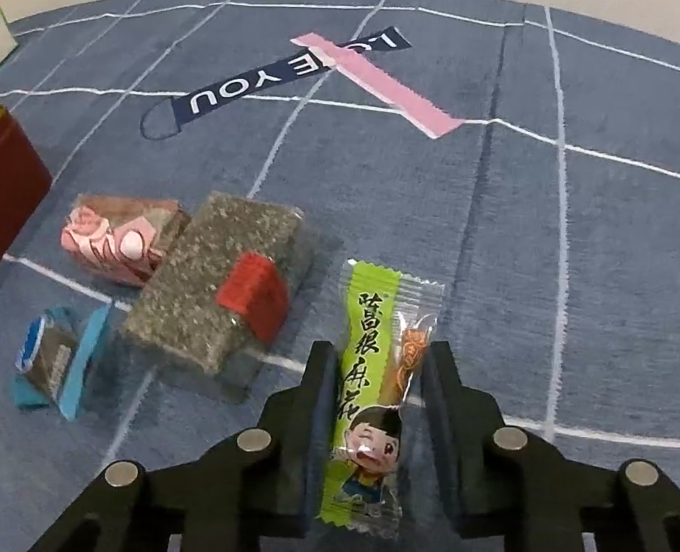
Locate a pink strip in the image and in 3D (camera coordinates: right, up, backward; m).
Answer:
(382, 86), at (0.020, 0.094, -0.206)

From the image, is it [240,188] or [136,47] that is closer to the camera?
[240,188]

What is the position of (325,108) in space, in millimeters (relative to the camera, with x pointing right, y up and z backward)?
(-8, 80, -200)

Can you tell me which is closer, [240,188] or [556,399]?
[556,399]

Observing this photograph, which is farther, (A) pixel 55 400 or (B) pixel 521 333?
(B) pixel 521 333

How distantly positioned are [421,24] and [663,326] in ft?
0.73

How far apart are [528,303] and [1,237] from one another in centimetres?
23.4

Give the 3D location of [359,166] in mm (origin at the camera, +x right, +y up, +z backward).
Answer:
(8, 44, -175)

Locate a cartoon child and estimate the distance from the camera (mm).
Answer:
(371, 387), 106 mm

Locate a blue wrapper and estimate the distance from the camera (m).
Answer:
(55, 359), 0.114 m

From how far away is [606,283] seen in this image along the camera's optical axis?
0.14 m

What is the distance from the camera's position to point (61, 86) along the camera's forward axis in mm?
261

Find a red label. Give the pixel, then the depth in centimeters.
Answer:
(259, 295), 12.1 centimeters

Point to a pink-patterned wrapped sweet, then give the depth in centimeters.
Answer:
(116,244), 12.8 centimeters

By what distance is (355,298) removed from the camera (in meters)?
0.12

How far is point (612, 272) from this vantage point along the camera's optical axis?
0.448ft

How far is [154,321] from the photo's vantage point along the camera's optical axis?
0.381 feet

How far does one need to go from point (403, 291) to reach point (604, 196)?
0.328 ft

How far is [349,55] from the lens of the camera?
226 mm

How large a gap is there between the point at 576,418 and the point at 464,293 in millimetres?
54

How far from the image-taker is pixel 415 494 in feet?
0.35

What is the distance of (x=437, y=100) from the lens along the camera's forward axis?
0.642 ft
